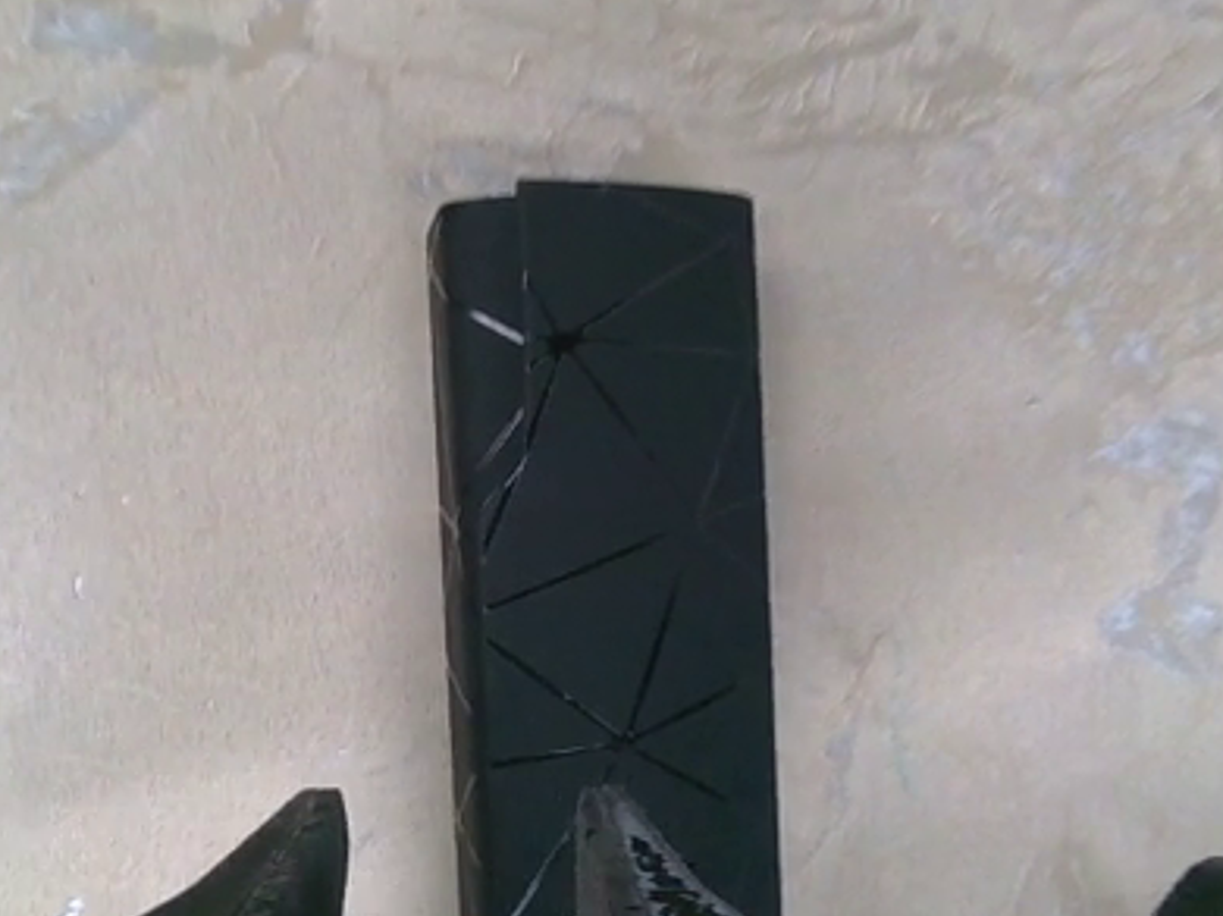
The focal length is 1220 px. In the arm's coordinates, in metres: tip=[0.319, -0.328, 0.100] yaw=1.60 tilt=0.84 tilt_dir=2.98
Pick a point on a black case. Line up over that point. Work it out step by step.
Black case: at (597, 378)
Where the gripper would land: (386, 737)
Error right in the picture ≈ 0.030 m
Error up in the picture ≈ 0.061 m
Picture right, in the arm's axes = (cos(yaw), sin(yaw)) = (cos(1.60), sin(1.60)) = (-0.029, 1.000)
Picture up, in the arm's axes = (-sin(yaw), cos(yaw)) = (-1.000, -0.029)
Move = error right × picture right + error up × picture up = 0.030 × (-0.029, 1.000) + 0.061 × (-1.000, -0.029) = (-0.062, 0.028) m
Goal = tip + move = (0.319, -0.328) + (-0.062, 0.028) = (0.257, -0.300) m
Distance to move = √((-0.062)² + 0.028²) = 0.068 m
Lined up already (within 0.02 m)? 0.068 ≥ 0.02, so no
